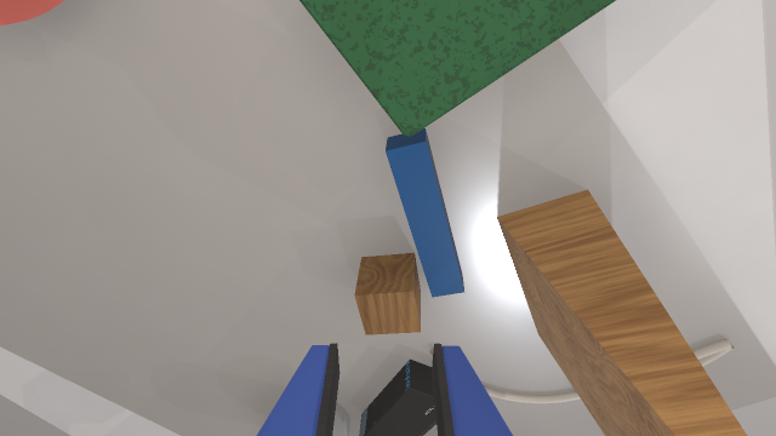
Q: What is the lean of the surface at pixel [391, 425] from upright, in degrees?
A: 90
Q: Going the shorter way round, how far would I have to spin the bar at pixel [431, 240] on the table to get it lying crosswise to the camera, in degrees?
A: 74
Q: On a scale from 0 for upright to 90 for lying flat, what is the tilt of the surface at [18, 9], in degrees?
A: 61
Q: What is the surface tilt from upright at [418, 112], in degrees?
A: 90
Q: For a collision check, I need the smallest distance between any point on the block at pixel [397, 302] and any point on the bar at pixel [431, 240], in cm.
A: 0.5
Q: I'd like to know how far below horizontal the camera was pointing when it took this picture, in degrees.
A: 55
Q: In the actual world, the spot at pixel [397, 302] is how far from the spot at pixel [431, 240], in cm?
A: 3.7
